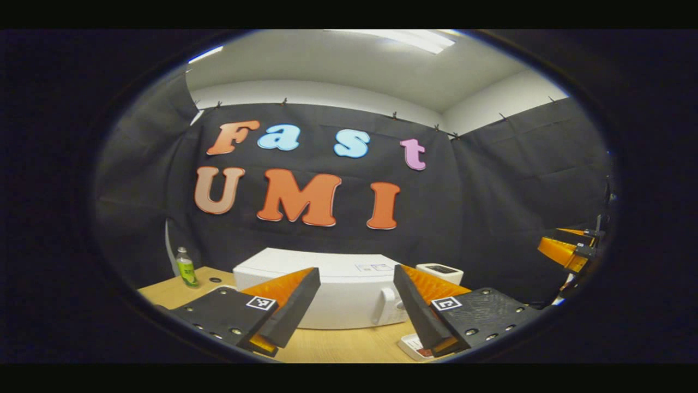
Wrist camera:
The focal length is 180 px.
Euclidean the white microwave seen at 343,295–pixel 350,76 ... 235.1 cm
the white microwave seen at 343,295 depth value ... 34.0 cm
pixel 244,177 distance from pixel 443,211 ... 122.0 cm
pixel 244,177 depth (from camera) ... 79.9 cm
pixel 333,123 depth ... 96.3 cm
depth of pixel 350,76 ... 164.3 cm
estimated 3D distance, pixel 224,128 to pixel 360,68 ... 168.8 cm
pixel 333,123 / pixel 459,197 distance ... 102.5 cm
